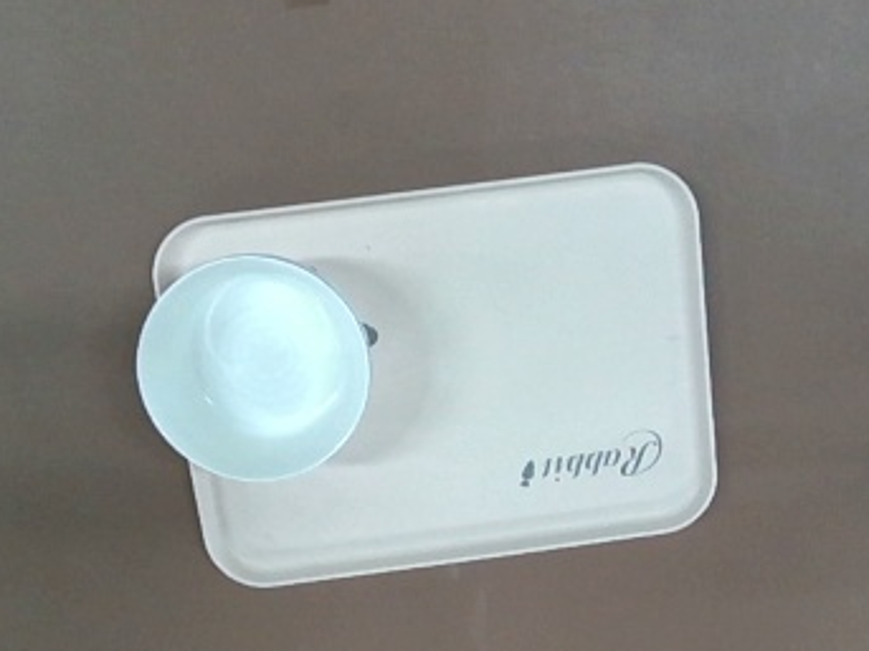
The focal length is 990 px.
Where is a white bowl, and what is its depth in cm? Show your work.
Position in the image: (254, 350)
Endpoints: (138, 368), (368, 368)
Size in the image = 368 - 138 = 230 px
Real size ≈ 12.0 cm
Depth = focal length * real size / size in the image = 990 * 12.0 / 230 = 51.7 cm
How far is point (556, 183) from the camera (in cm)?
55.4
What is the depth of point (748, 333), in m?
0.581
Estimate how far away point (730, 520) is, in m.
0.607
